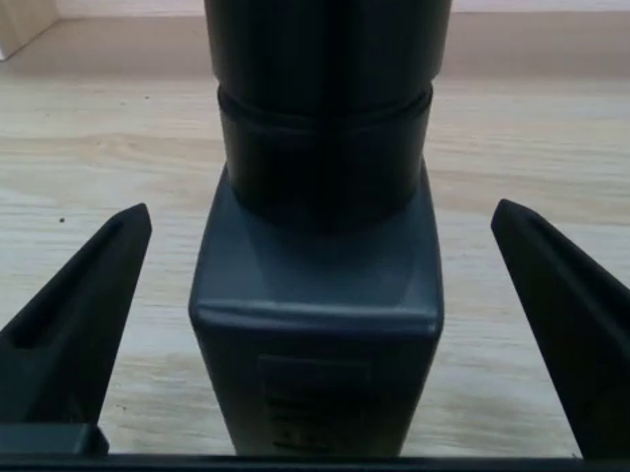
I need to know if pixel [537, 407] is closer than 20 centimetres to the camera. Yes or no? Yes
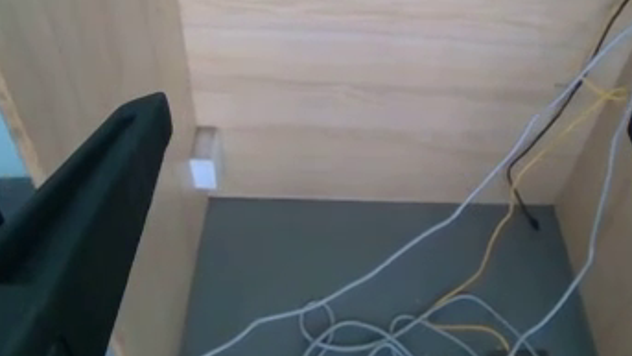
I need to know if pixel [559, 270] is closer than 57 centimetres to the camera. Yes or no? No
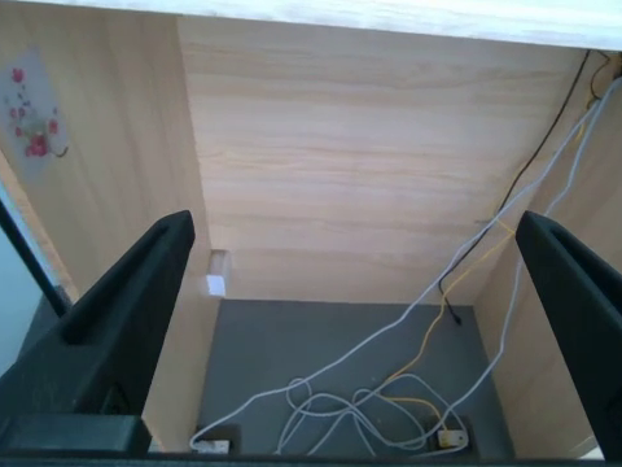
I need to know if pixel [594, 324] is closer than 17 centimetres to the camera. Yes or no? Yes
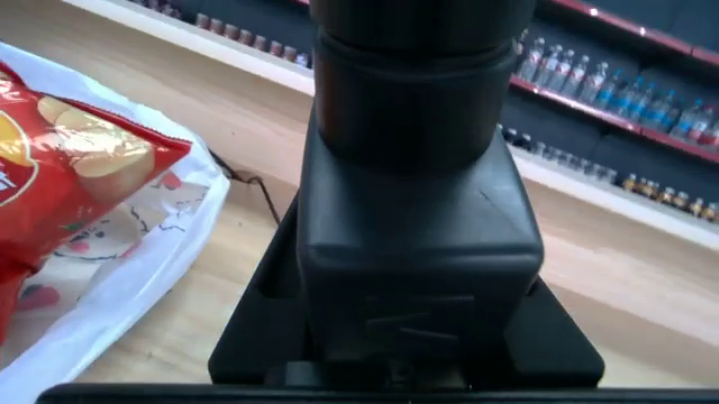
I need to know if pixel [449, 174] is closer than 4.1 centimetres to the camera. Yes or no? No
